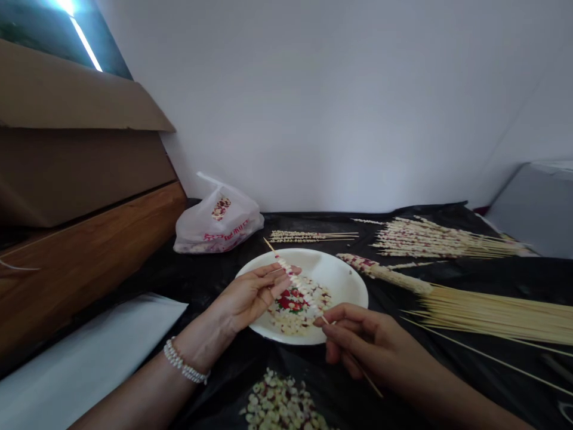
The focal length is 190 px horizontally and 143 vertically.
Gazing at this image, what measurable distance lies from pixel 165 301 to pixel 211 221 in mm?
223

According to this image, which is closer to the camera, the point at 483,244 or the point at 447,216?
the point at 483,244

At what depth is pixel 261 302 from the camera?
0.257 m

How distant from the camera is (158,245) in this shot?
1.646 feet

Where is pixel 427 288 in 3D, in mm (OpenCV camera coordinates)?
(234, 163, 332)

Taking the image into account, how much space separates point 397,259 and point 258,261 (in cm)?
31.8

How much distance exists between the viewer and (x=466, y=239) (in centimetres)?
46.8

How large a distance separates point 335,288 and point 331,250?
0.496ft

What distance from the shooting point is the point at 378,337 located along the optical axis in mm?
190

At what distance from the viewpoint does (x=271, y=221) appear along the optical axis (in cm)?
63.6

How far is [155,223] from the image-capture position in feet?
1.616

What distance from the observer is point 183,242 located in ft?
1.454

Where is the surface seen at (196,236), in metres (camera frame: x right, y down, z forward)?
(-0.217, 0.068, 0.428)

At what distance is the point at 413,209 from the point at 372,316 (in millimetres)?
556

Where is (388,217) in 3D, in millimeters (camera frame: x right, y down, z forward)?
(327, 11, 640)

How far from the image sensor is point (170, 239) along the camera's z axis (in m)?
0.542

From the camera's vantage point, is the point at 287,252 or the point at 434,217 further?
the point at 434,217

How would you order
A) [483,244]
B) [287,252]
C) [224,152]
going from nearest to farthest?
[287,252] < [483,244] < [224,152]

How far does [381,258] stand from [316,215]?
0.903ft

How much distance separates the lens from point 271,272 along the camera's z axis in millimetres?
319

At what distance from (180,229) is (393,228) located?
565 millimetres

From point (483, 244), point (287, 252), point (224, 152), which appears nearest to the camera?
point (287, 252)
